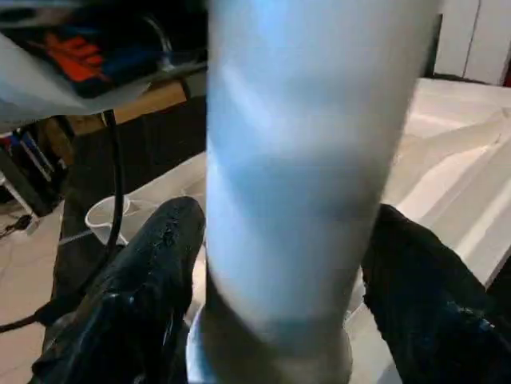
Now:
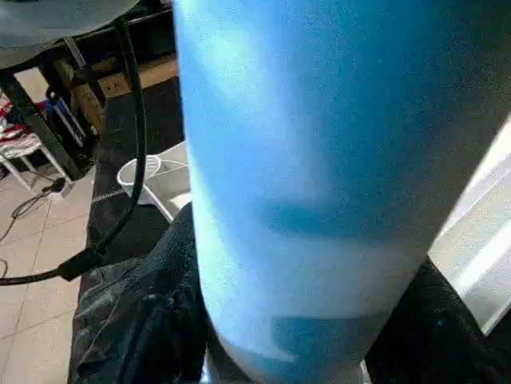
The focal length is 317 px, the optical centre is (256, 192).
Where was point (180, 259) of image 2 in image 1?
on the gripper
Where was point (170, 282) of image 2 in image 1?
on the gripper
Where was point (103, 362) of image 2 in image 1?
on the gripper
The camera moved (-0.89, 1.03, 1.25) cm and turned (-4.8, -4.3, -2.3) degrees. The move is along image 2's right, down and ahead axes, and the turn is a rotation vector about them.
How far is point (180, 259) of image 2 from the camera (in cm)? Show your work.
Match in image 1: it moves with the camera, so can't triangulate
Depth by eye ≈ 7.2 cm
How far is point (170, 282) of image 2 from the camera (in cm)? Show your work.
Match in image 1: it moves with the camera, so can't triangulate
Depth by eye ≈ 6.6 cm
